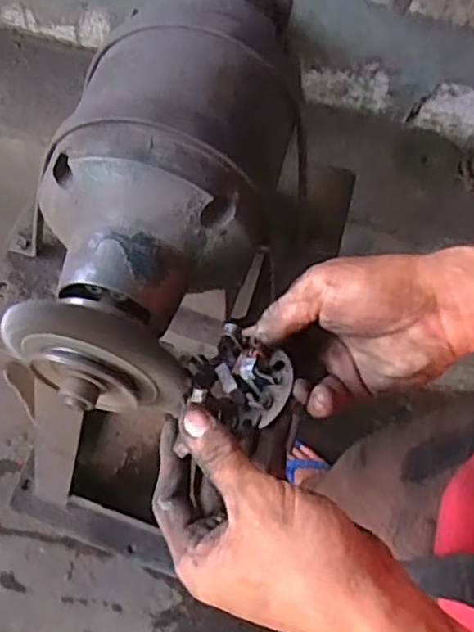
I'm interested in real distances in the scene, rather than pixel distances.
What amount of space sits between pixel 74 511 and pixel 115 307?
3.215 feet

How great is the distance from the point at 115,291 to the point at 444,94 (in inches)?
31.12

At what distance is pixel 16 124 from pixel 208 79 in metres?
0.677

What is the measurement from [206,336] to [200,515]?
213mm

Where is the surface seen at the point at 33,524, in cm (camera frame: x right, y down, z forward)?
(-39.6, 39.5, 122.6)

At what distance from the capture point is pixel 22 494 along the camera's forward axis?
124.1cm

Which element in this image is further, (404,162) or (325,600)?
(404,162)

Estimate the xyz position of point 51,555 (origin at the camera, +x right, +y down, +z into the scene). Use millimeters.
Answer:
(-354, 443, 1209)

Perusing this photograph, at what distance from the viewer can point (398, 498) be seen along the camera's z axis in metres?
0.780

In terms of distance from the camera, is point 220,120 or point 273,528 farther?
point 220,120

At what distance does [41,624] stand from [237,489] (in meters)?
1.015

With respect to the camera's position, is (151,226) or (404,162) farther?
(404,162)

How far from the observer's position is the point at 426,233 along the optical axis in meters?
0.976

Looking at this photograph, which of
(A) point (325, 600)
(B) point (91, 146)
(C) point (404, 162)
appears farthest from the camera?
(C) point (404, 162)

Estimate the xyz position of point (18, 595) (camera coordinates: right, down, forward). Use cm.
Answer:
(-40.4, 50.4, 117.4)

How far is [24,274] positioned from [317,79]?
64.5 centimetres

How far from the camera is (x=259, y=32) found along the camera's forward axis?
44.9cm

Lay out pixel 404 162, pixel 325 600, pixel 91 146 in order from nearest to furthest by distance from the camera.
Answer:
1. pixel 325 600
2. pixel 91 146
3. pixel 404 162

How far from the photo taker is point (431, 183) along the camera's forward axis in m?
1.015

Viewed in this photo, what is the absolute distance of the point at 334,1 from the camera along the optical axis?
34.61 inches

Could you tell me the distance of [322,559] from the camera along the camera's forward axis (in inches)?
12.36

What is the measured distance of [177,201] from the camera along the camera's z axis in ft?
1.265

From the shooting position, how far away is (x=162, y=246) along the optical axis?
39.8cm
